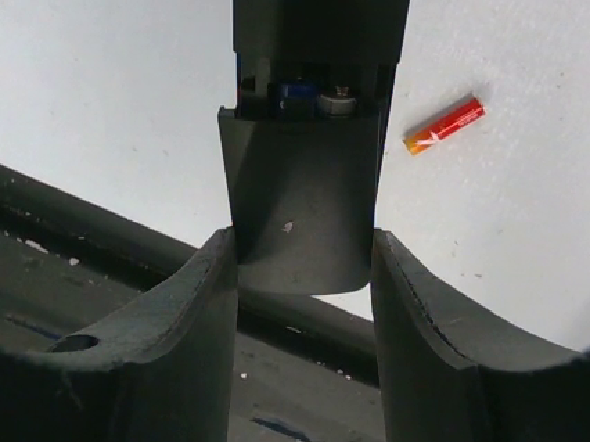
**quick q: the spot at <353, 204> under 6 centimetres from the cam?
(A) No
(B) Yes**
(A) No

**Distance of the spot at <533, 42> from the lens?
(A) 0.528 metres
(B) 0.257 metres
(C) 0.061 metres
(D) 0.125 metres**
(B) 0.257 metres

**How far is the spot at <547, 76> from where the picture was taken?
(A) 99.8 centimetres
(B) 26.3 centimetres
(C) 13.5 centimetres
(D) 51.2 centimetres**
(B) 26.3 centimetres

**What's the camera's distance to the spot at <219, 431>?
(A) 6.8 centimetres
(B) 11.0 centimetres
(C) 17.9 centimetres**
(B) 11.0 centimetres

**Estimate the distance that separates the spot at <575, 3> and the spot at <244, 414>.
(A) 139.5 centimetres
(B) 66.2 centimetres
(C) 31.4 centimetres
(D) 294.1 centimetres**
(C) 31.4 centimetres

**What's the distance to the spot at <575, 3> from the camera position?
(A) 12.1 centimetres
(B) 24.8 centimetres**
(B) 24.8 centimetres

